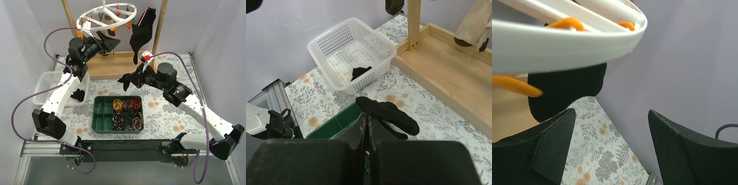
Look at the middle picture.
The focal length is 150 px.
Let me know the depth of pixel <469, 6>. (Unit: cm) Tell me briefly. From the lens, pixel <469, 6> is about 52.9 centimetres away.
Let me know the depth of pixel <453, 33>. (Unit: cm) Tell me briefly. From the lens, pixel <453, 33> is about 58.2 centimetres away.
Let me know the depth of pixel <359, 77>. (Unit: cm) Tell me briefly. From the lens, pixel <359, 77> is about 49.6 centimetres away.
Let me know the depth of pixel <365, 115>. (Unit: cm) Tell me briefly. From the lens, pixel <365, 115> is about 13.0 centimetres away.
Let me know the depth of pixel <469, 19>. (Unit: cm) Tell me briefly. From the lens, pixel <469, 19> is about 51.6 centimetres away.
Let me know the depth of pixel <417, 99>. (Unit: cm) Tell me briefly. From the lens, pixel <417, 99> is about 52.4 centimetres away.
